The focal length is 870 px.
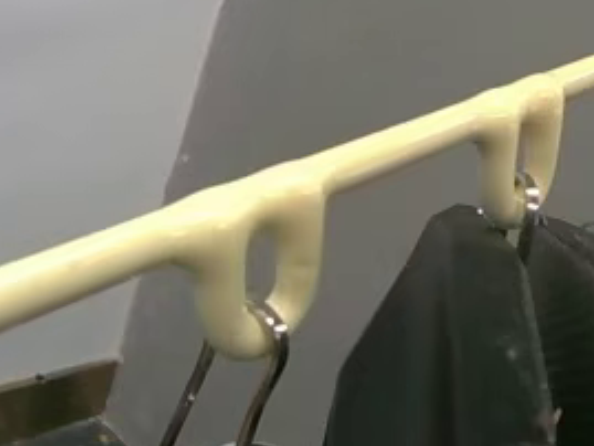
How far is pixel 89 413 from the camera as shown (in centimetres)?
115.8

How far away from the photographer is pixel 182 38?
1.002m

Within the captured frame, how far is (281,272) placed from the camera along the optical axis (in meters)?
0.088

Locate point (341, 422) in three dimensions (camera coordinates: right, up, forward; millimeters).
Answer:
(4, -16, 72)

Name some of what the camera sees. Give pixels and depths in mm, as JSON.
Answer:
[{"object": "metal clip", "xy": [526, 213], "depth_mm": 92}]

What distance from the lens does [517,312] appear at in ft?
0.230

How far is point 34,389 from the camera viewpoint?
1075 millimetres

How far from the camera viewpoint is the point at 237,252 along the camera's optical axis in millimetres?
81

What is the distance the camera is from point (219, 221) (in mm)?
79

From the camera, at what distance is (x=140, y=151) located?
1028 millimetres
